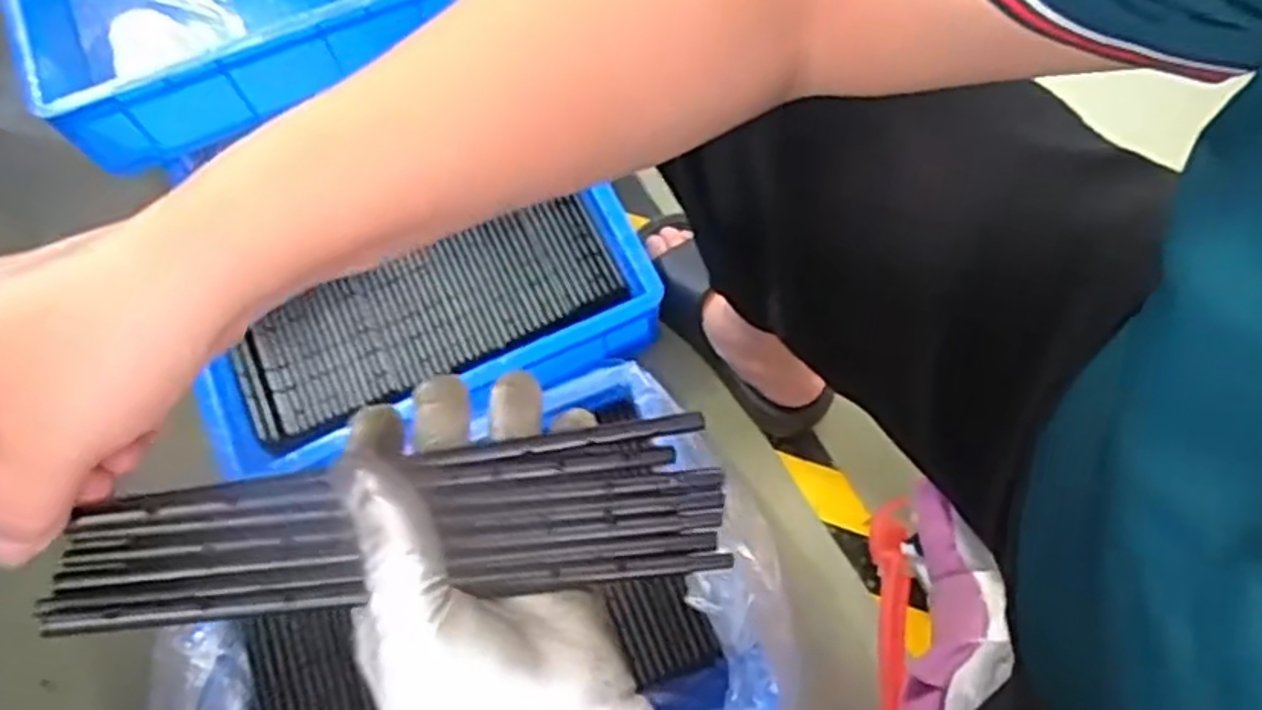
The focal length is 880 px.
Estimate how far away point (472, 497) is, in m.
0.304
